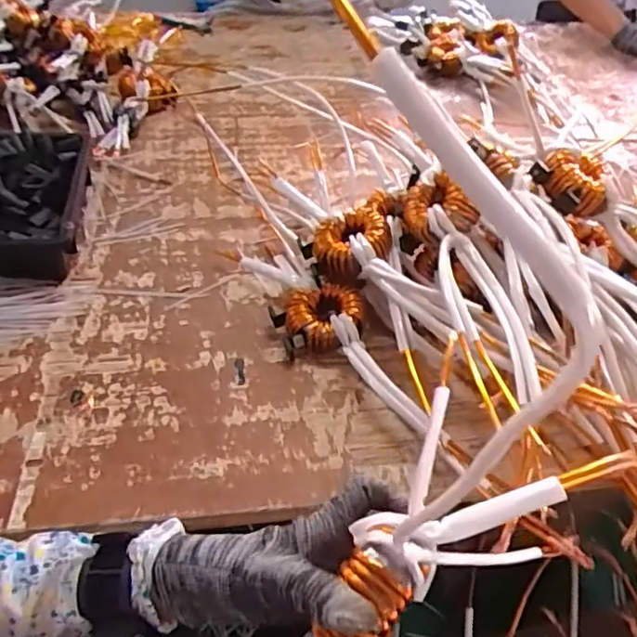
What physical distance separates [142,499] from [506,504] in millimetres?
291

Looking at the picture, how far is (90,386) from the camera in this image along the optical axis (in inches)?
21.89

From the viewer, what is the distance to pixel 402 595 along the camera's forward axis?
31.1 cm

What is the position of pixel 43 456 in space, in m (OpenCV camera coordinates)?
(-0.231, 0.116, 0.500)

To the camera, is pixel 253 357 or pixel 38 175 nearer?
pixel 253 357

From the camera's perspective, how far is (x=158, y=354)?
0.59 m

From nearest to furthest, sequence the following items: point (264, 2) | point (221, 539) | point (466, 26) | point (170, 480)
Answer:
point (221, 539) → point (170, 480) → point (466, 26) → point (264, 2)

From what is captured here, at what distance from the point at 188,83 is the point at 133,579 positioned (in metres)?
0.89

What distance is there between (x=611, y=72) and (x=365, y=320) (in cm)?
91.4

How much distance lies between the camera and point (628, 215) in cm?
60.7

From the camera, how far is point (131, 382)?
0.56 meters

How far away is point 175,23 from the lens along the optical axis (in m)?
1.18

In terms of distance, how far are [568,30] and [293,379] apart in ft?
3.88

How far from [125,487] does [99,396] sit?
4.01 inches

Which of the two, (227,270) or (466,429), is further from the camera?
(227,270)

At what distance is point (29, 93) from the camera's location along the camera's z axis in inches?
33.47

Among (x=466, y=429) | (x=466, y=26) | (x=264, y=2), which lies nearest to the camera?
(x=466, y=429)

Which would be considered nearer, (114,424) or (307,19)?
(114,424)

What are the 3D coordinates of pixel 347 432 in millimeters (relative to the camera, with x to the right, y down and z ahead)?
(27, 103, 543)

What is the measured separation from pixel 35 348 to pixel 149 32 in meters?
0.81

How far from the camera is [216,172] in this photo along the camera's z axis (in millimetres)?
832

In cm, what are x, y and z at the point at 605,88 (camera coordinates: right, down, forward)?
(55.8, -44.6, 115.9)

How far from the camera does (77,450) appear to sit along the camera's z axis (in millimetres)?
505
